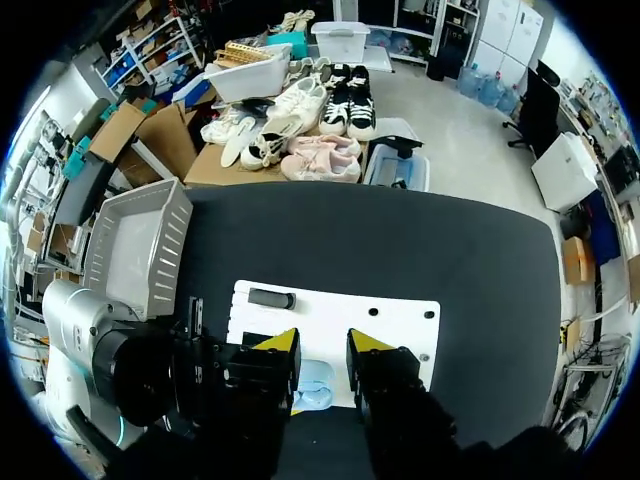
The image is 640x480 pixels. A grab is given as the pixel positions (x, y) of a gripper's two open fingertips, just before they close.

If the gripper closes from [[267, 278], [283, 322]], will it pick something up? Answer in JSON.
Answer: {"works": true}

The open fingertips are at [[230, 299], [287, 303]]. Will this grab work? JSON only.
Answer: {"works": false, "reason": "finger_hits_object"}

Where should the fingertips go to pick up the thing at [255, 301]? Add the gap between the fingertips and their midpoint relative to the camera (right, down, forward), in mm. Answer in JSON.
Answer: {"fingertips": [[273, 315], [278, 284]], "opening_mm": 43, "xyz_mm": [-65, 66, 273]}

